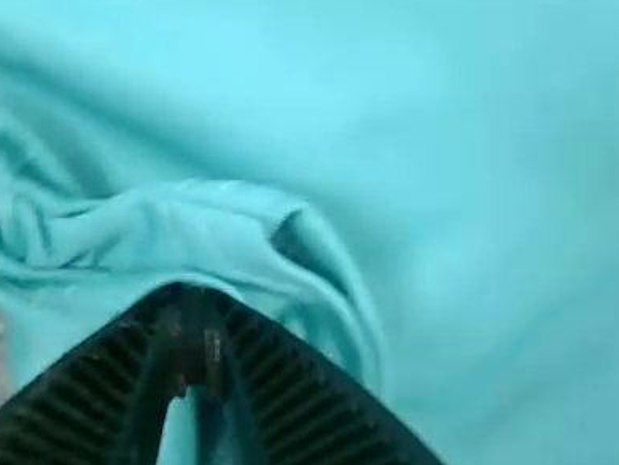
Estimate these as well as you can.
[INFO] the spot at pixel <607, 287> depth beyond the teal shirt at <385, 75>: 0.021 m
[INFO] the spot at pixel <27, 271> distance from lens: 0.136 m
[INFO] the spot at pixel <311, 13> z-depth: 0.126 m
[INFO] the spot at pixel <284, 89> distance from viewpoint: 0.130 m
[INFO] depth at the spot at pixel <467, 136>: 0.137 m
